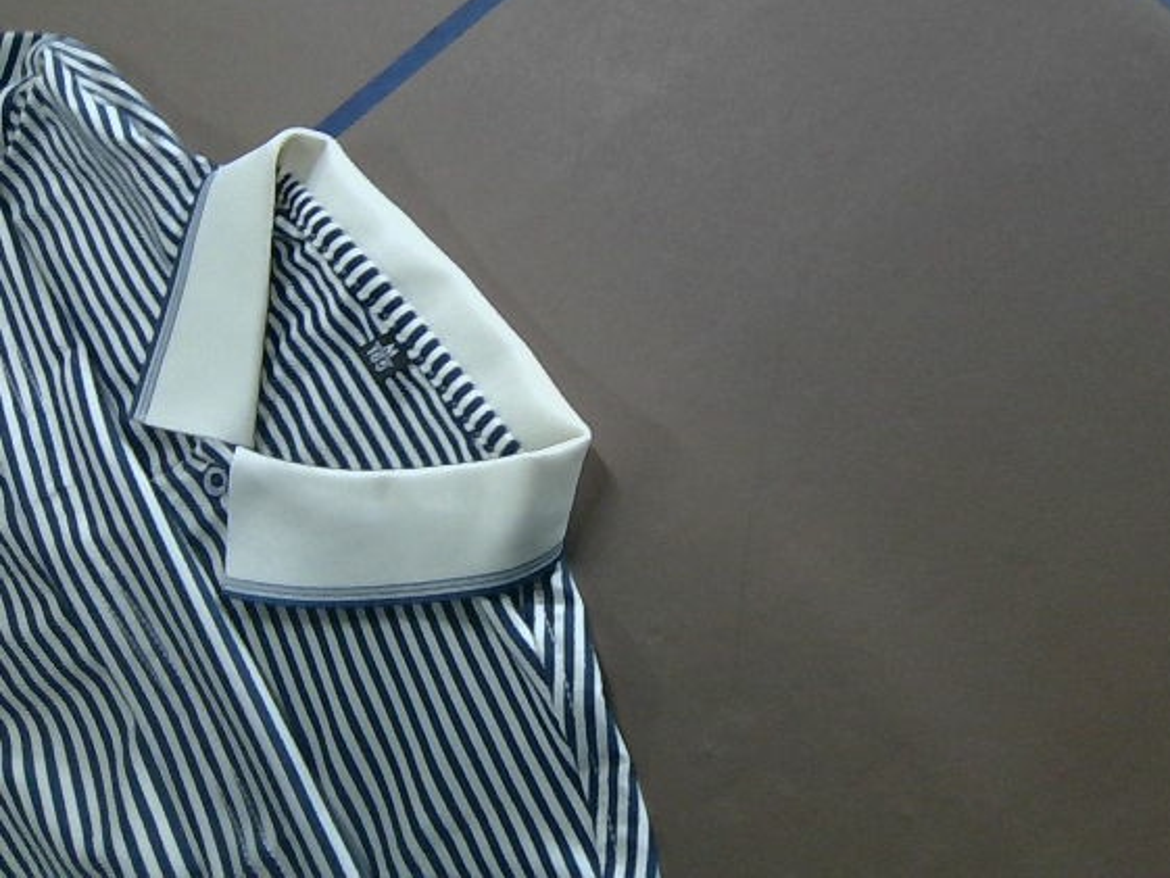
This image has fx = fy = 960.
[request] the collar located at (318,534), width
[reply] 10 centimeters
